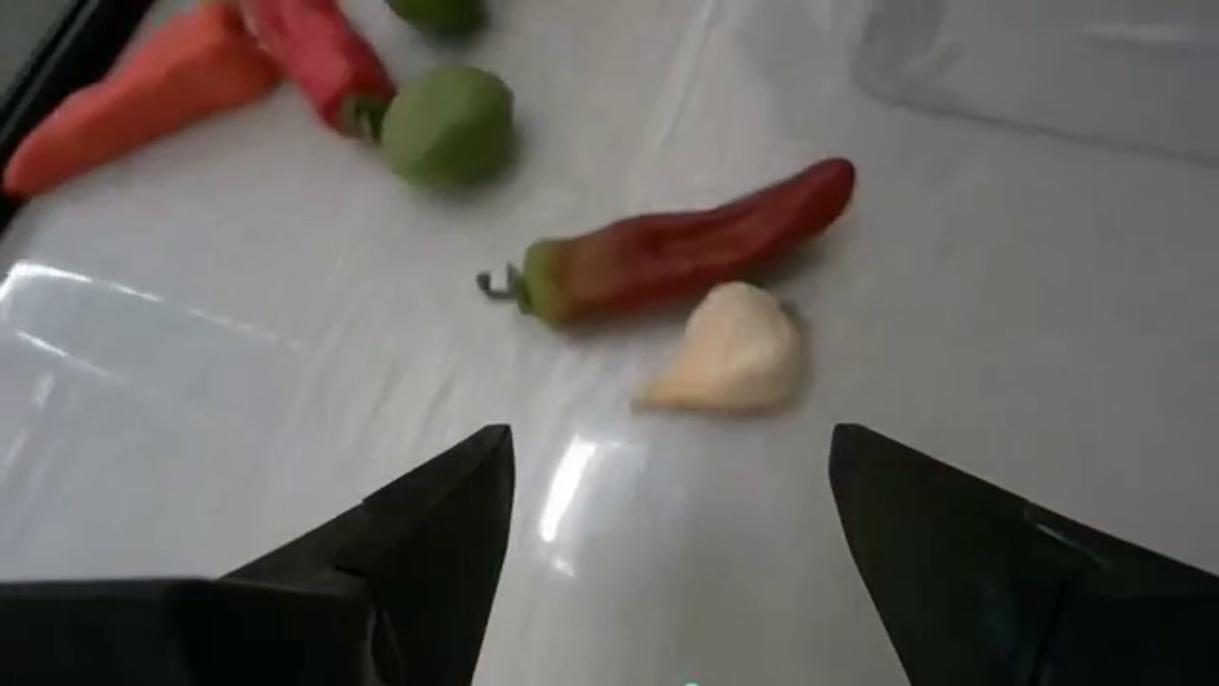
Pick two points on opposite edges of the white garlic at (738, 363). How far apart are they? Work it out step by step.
Physical size ≈ 4.8 cm
Endpoints: (703, 413), (781, 302)
Size in the image = sqrt((781 - 703)^2 + (413 - 302)^2) = 136 px
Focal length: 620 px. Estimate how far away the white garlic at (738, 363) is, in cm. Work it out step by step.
Depth = focal length * physical size / size in the image = 620 * 4.8 / 136 = 21.9 cm
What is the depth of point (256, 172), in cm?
30.3
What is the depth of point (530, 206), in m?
0.275
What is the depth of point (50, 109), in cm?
32.0
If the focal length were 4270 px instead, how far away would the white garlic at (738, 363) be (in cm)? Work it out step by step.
Depth = focal length * physical size / size in the image = 4270 * 4.8 / 136 = 150.7 cm
